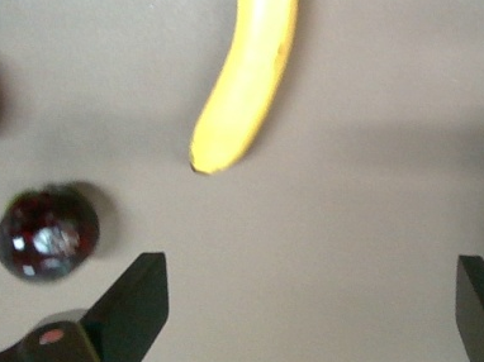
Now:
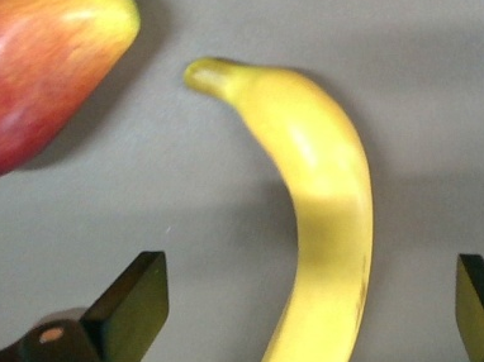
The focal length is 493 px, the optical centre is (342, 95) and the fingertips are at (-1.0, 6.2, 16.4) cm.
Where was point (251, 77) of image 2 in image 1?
out of view
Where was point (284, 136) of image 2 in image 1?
out of view
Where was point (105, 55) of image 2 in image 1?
out of view
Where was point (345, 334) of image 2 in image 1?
[267, 79]
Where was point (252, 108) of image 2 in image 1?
out of view
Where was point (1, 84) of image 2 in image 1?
out of view
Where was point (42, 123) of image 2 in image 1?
out of view
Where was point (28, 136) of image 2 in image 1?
out of view
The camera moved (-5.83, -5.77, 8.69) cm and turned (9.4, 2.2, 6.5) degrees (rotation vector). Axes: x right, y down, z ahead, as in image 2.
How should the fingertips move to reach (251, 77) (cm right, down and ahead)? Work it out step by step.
In image 1: out of view, so can't triangulate
Depth by eye: about 22.0 cm
Right of the camera = (x - centre x) * depth / focal length = (251 - 342) * 22.0 / 493 = -4.1 cm
Down from the camera = (y - centre y) * depth / focal length = (77 - 95) * 22.0 / 493 = -0.8 cm
Offset = (right, down, depth) - fingertips = (-4.1, -0.8, 22.0) - (-1.0, 6.2, 16.4) = (-3.1, -7.0, 5.6) cm
Would the fingertips close on that exact spot? no
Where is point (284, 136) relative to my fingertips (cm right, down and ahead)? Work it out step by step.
In image 1: out of view, so can't triangulate
Depth by eye: about 21.0 cm
Right of the camera = (x - centre x) * depth / focal length = (284 - 342) * 21.0 / 493 = -2.5 cm
Down from the camera = (y - centre y) * depth / focal length = (136 - 95) * 21.0 / 493 = 1.7 cm
Offset = (right, down, depth) - fingertips = (-2.5, 1.7, 21.0) - (-1.0, 6.2, 16.4) = (-1.5, -4.5, 4.6) cm
Would the fingertips close on that exact spot? no
